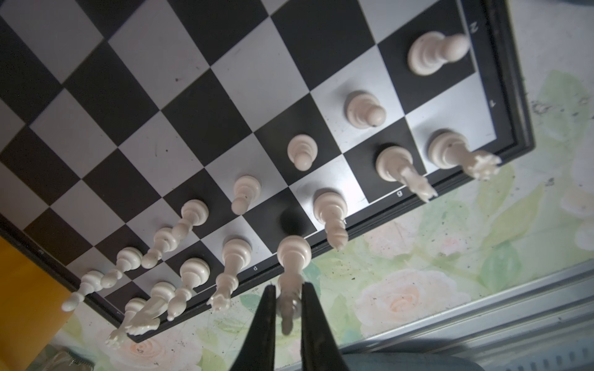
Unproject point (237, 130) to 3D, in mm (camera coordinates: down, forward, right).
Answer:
(-25, 114, -28)

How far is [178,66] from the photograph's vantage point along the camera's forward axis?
104 mm

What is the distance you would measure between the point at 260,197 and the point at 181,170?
4.9 centimetres

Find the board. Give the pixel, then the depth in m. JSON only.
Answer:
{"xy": [192, 122], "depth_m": 0.114}

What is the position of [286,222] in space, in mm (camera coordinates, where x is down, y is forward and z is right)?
(26, 134, -2)

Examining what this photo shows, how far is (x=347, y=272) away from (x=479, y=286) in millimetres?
111

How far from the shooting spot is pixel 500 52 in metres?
0.096

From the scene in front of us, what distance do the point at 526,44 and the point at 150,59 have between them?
0.648 ft

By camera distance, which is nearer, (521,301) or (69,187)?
(69,187)

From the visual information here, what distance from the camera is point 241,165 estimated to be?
0.398 feet

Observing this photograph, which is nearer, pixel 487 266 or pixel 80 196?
pixel 80 196

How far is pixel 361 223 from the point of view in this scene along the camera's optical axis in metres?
0.131

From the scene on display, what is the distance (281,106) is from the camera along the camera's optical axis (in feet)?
0.356

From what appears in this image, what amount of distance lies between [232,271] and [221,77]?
0.101 metres

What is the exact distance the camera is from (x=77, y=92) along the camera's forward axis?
0.111 metres

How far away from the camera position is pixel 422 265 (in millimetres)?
169

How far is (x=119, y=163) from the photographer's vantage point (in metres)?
0.125

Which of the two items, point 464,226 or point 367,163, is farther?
point 464,226
